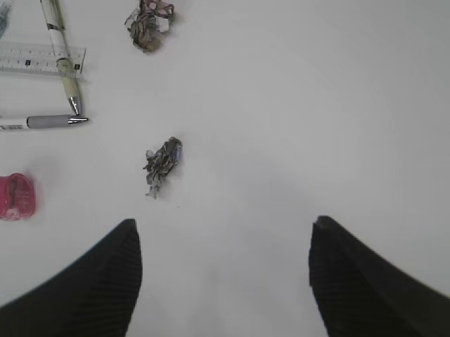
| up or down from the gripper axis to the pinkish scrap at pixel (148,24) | Up. |
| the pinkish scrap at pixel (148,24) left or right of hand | Left. |
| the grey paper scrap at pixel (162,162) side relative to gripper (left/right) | Left. |
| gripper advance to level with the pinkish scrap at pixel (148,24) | 23.7 cm. |
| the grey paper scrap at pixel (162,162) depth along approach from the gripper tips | 17.0 cm. |
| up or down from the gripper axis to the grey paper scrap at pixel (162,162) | Down. |
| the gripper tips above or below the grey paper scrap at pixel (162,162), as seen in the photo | Below. |
